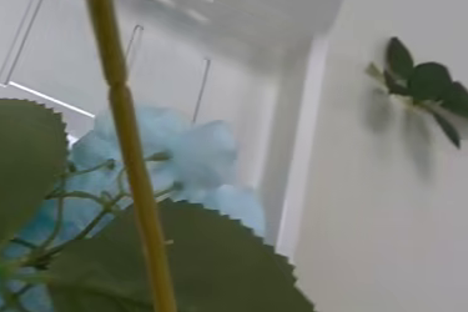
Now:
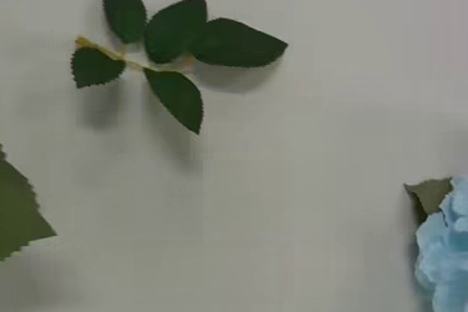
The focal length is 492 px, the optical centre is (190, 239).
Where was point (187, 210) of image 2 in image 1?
[423, 207]
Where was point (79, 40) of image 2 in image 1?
[370, 66]
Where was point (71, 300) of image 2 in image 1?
[345, 243]
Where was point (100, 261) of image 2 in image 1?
[366, 222]
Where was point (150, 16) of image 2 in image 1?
[415, 64]
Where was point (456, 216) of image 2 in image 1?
out of view
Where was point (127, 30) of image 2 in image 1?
[398, 70]
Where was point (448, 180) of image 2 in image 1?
out of view
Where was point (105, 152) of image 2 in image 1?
[376, 148]
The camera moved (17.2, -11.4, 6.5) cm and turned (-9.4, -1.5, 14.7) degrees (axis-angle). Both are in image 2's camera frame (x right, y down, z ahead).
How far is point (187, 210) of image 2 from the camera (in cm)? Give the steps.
Same point in image 1: (423, 207)
Lens distortion: small
With the camera's turn undone = (423, 207) rotated by (9.4, 1.5, -14.7) degrees = (420, 61)
Disparity in x = 420 − 187 = 233 px
Pixels from centre = 420 − 190 = 230 px
Depth = (focal length × move right − pixels from centre × move ahead) ÷ disparity = (492 × 17.2 − 230 × 6.5) ÷ 233 = (8462.4 − 1495) ÷ 233 = 6967.4 ÷ 233 = 29.9 cm
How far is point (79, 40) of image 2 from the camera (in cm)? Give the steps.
Same point in image 1: (370, 66)
Lens distortion: small
With the camera's turn undone = (370, 66) rotated by (9.4, 1.5, -14.7) degrees = (335, -80)
Disparity in x = 335 − 79 = 256 px
Pixels from centre = 335 − 190 = 145 px
Depth = (focal length × move right − pixels from centre × move ahead) ÷ disparity = (492 × 17.2 − 145 × 6.5) ÷ 256 = (8462.4 − 942.5) ÷ 256 = 7519.9 ÷ 256 = 29.4 cm
